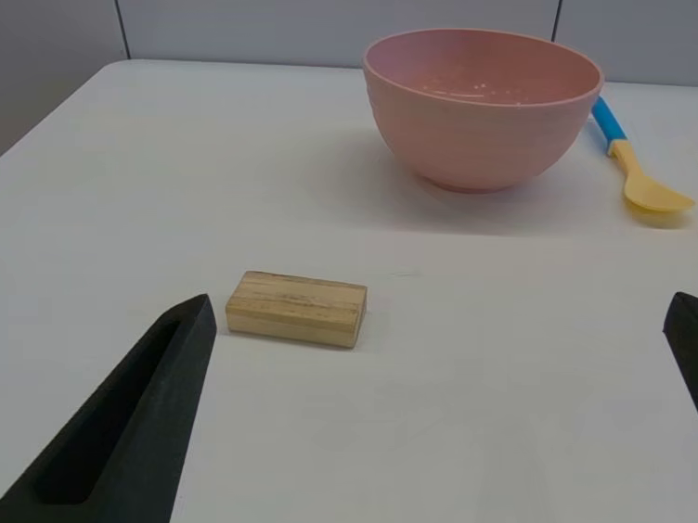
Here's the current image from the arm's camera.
What depth would a depth sensor at the camera report for the small wooden block at x=296, y=308, in centimetres? A rough figure will do. Answer in JSON.
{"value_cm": 27}
I need the length of the small wooden block at x=296, y=308. Report lengths in centimetres. A rough figure will do. Answer in JSON.
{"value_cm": 6}
